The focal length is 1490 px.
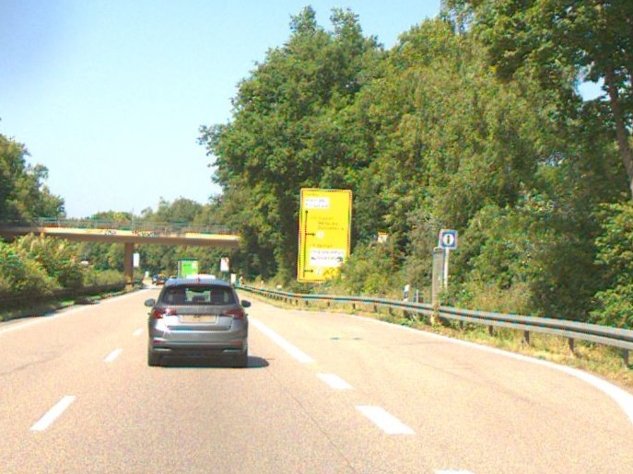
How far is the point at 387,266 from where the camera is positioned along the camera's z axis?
71021 mm

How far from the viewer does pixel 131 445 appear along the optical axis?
13558 mm

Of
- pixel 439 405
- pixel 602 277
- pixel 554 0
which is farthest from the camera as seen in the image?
pixel 602 277

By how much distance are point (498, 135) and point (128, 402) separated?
125 ft

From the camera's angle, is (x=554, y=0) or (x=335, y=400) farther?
(x=554, y=0)

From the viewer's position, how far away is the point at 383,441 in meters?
14.2

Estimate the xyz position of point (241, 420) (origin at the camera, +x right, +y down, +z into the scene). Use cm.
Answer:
(-80, 188, 1591)

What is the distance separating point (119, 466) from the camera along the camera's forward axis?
12.0m

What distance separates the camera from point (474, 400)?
18682mm

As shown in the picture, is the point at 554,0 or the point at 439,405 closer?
the point at 439,405

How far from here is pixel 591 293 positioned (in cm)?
3456

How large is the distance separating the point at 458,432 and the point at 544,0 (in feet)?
49.3

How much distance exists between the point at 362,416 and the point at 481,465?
4239 mm

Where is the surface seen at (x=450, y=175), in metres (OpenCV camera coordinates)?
(4.81, -2.11, 54.06)

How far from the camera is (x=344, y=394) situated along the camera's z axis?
19721mm

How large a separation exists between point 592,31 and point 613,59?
3075 millimetres

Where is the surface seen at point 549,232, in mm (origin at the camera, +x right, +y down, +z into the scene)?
(5844, -114, 37731)

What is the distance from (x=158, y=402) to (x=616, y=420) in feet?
18.0

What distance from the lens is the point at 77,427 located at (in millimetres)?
14926

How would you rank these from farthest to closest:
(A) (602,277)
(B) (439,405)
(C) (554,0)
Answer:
(A) (602,277) > (C) (554,0) > (B) (439,405)

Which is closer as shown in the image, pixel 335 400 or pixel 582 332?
pixel 335 400

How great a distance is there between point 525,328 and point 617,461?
20926 mm

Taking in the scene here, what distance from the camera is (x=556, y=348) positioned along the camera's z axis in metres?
32.4
